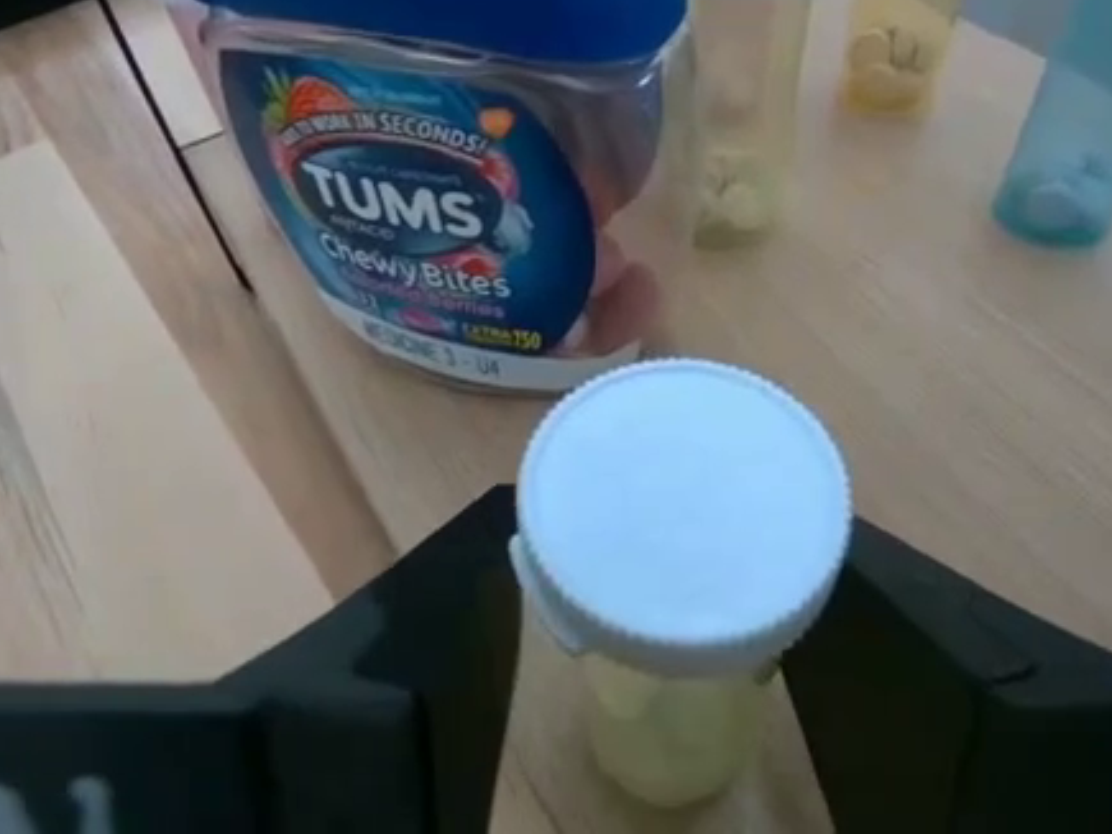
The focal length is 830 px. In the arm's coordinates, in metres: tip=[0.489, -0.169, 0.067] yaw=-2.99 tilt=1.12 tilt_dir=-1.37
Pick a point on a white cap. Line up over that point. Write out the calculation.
White cap: pixel (681, 515)
Going straight down, the gripper lands at: (666, 723)
Gap right in the picture ≈ 0.003 m
Gap up in the picture ≈ -0.022 m (measured in the arm's xy plane; from this camera angle, the point appears above the landing spot)
Picture right, in the arm's axes = (cos(yaw), sin(yaw)) = (cos(-2.99), sin(-2.99)) = (-0.989, -0.151)
Picture up, in the arm's axes = (-sin(yaw), cos(yaw)) = (0.151, -0.989)
Move = gap right × picture right + gap up × picture up = 0.003 × (-0.989, -0.151) + (-0.022) × (0.151, -0.989) = (-0.006, 0.021) m
New position = tip + move = (0.489, -0.169) + (-0.006, 0.021) = (0.483, -0.148) m
Length of the move = √((-0.006)² + 0.021²) = 0.022 m
Lined up before moving (within 0.02 m)? 0.022 ≥ 0.02, so no
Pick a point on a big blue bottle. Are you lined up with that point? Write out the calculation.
Big blue bottle: pixel (443, 144)
Going straight down, the gripper lands at: (666, 723)
Gap right in the picture ≈ -0.023 m
Gap up in the picture ≈ 0.035 m
Picture right, in the arm's axes = (cos(yaw), sin(yaw)) = (cos(-2.99), sin(-2.99)) = (-0.989, -0.151)
Picture up, in the arm's axes = (-sin(yaw), cos(yaw)) = (0.151, -0.989)
Move = gap right × picture right + gap up × picture up = -0.023 × (-0.989, -0.151) + 0.035 × (0.151, -0.989) = (0.028, -0.031) m
New position = tip + move = (0.489, -0.169) + (0.028, -0.031) = (0.517, -0.200) m
Length of the move = √(0.028² + (-0.031)²) = 0.042 m
Lined up (within 0.02 m)? 0.042 ≥ 0.02, so no
